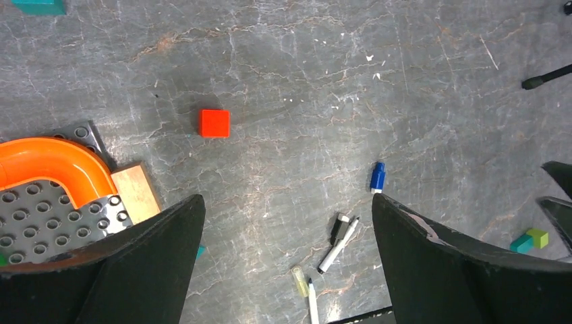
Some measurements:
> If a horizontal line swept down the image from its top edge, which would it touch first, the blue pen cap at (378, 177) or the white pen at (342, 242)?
the blue pen cap
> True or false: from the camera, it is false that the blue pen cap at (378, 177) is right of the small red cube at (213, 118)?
false
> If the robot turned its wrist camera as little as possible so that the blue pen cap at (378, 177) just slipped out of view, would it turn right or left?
left
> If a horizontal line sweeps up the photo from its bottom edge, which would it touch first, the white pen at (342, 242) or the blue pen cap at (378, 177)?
the white pen
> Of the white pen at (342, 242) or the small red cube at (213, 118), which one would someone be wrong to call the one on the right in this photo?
the small red cube
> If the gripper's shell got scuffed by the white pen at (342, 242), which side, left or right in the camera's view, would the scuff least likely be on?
left
